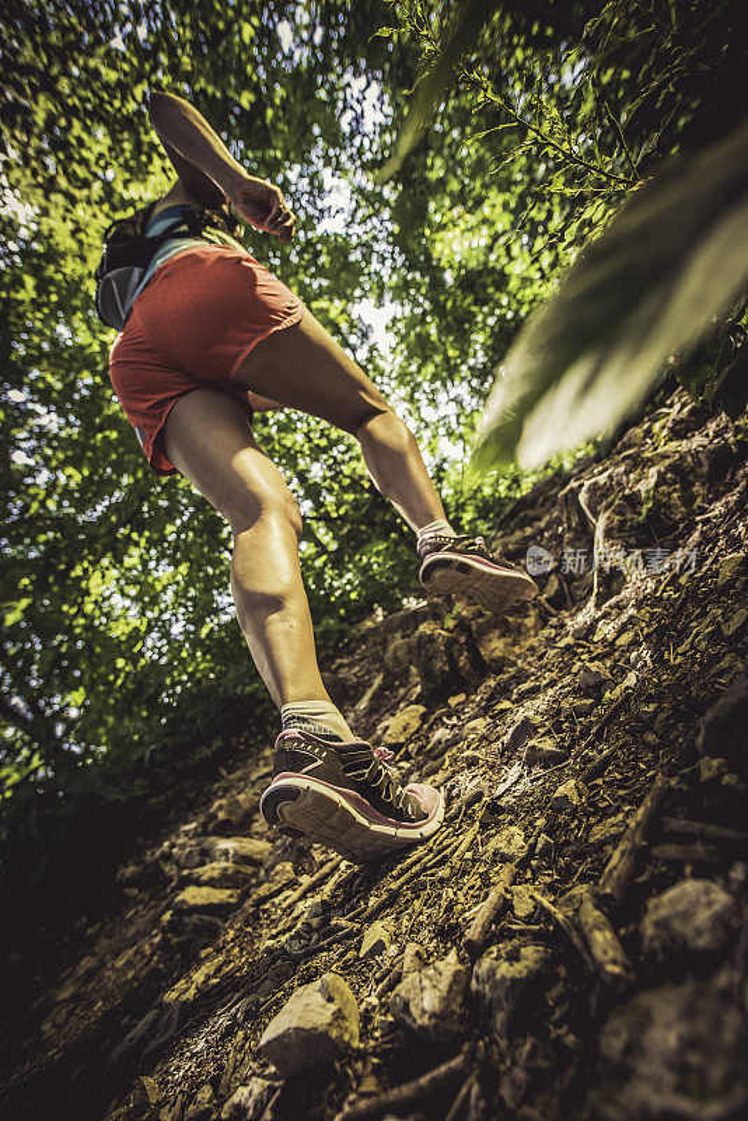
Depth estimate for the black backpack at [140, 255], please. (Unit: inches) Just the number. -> 40.6
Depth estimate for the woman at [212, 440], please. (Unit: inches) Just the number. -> 36.3
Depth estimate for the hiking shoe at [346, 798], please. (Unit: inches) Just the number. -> 29.3
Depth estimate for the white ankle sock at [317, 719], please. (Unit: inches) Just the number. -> 29.7
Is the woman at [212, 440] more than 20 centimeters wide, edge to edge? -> yep
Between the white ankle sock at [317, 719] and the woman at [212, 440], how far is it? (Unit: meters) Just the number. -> 0.497
